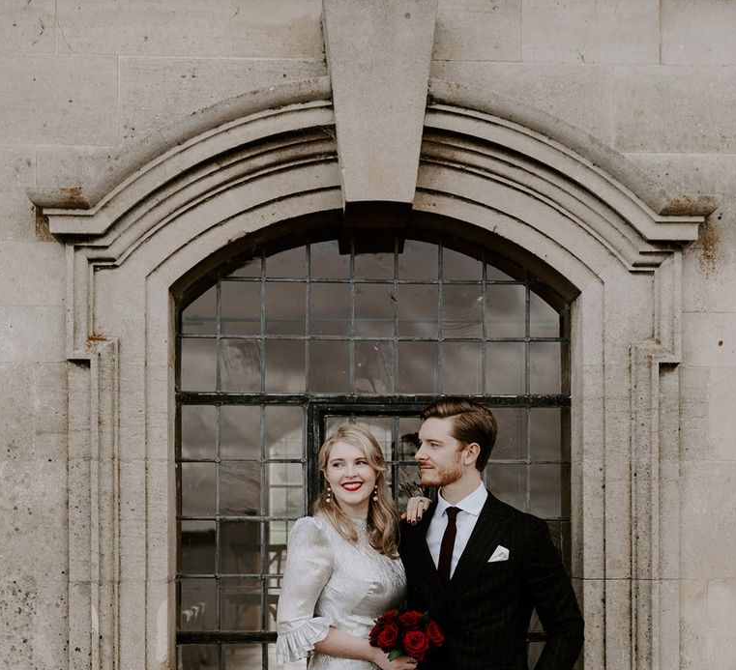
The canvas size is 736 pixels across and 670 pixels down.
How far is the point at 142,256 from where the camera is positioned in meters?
4.90

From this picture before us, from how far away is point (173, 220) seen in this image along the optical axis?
4927 mm

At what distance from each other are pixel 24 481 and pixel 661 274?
3532 mm

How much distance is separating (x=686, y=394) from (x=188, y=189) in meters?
2.88

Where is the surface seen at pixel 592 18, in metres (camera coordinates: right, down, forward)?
(1.23, -1.73, 5.09)

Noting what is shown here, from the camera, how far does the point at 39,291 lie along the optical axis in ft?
16.1

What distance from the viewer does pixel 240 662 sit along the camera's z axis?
206 inches

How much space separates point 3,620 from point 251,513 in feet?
4.57

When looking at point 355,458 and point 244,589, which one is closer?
point 355,458

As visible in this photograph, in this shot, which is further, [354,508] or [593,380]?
[593,380]

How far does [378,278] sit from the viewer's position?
5.36 meters

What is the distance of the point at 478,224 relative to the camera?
16.5ft

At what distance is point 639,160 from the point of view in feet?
16.6

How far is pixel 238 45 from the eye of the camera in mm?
5001

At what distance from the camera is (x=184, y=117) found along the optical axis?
4880 mm

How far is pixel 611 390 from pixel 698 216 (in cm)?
102

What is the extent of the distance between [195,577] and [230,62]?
2855mm

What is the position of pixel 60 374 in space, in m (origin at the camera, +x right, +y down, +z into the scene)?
(-1.61, 0.21, 4.87)

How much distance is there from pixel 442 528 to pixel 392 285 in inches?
67.7

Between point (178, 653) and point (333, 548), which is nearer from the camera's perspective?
point (333, 548)

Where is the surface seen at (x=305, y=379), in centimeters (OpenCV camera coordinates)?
(-36, 25, 530)
